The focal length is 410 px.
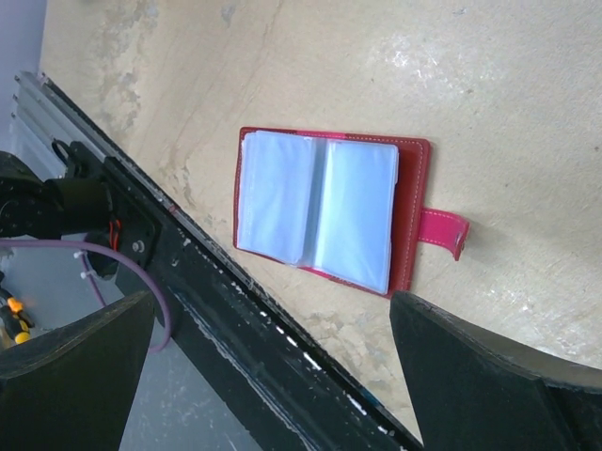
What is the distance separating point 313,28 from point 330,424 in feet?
0.964

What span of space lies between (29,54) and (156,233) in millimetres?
394

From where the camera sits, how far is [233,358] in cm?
36.9

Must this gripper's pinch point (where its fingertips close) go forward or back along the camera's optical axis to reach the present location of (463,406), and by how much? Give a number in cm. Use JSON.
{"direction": "back", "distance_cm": 5.5}

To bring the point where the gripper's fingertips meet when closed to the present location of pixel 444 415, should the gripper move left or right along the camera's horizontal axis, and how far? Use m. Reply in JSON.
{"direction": "right", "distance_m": 0.047}

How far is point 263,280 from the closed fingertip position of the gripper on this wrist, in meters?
0.200

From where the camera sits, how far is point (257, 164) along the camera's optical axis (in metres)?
0.319

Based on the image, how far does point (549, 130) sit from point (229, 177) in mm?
236

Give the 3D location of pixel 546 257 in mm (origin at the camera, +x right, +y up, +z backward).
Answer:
(129, -17, -223)

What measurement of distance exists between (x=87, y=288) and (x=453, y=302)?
0.465m

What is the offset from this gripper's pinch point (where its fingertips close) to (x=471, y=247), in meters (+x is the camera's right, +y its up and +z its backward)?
(0.111, 0.015, -0.097)

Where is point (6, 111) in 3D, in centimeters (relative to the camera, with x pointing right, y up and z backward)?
(-45.3, 17.6, -59.5)

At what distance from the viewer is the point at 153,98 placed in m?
0.403

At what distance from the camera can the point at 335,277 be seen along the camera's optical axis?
30.1 centimetres

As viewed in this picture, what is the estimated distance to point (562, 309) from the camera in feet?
0.725

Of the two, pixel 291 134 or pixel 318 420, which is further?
pixel 318 420

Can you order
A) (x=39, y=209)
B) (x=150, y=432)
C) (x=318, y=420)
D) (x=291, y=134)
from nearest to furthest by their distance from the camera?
(x=291, y=134)
(x=318, y=420)
(x=39, y=209)
(x=150, y=432)

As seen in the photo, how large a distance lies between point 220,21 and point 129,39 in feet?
0.453

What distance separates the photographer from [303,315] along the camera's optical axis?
0.324 metres

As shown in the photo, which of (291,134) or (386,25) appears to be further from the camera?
(291,134)

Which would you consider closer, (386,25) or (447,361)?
(447,361)

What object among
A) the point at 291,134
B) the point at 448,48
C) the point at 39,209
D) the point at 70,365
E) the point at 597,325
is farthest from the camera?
the point at 39,209

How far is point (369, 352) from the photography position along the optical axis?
29.3 centimetres

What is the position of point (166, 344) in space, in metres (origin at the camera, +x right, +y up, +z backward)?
(-0.145, -0.128, -0.429)

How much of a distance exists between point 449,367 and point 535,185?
16.0 centimetres

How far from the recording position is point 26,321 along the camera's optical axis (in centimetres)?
65.3

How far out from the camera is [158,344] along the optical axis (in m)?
0.438
